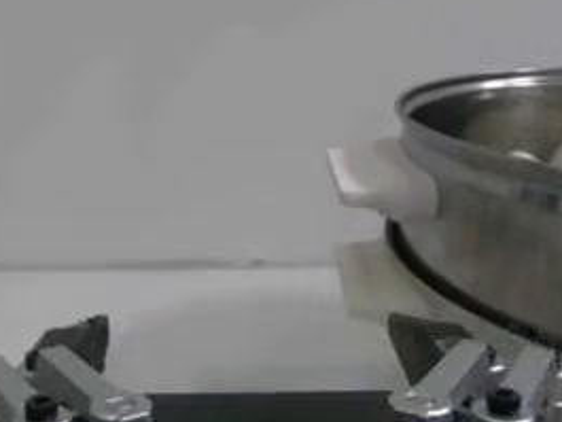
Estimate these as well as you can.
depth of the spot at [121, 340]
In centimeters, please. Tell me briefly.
Close to 57.2 centimetres.

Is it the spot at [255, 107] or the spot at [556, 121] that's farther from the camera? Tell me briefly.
That's the spot at [255, 107].

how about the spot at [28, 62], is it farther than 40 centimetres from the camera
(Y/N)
Y

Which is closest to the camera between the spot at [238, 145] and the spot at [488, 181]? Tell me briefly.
Pretty sure it's the spot at [488, 181].

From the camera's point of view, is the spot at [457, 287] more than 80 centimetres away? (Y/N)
N

